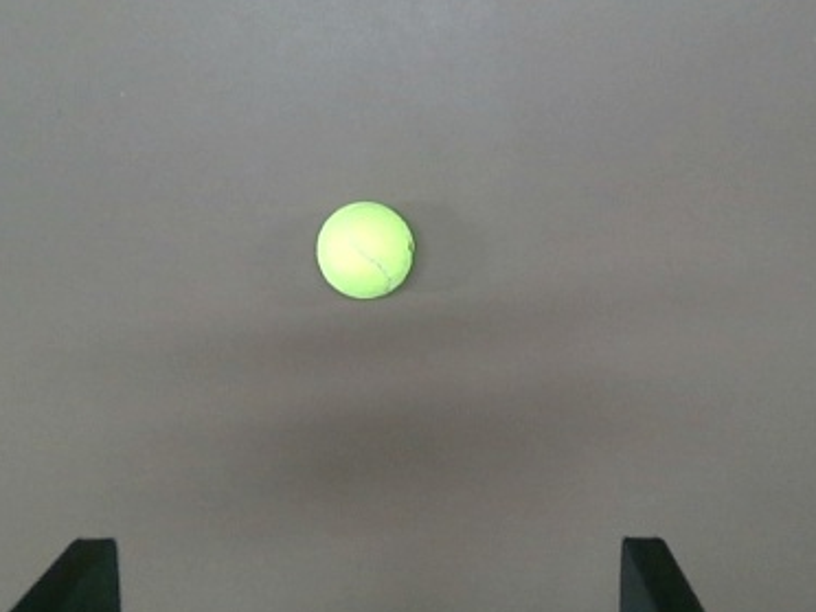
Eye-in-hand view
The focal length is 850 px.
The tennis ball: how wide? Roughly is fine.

6 cm

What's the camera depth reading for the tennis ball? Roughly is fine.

55 cm

